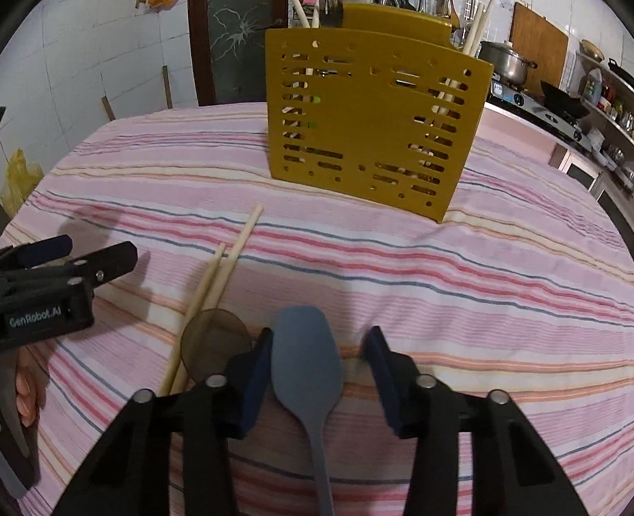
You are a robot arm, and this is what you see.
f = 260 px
Measured from the camera, the spot at pixel column 292, row 59 is fourteen centimetres away.
Looking through the camera, the spot at pixel column 315, row 408 is about ten centimetres away.
distance from the spot at pixel column 411, row 166 to the spot at pixel column 292, row 59 is roughly eleven centimetres
Seen from the camera, the spot at pixel column 411, row 166 lies further off than the spot at pixel column 166, row 322 by about four centimetres.
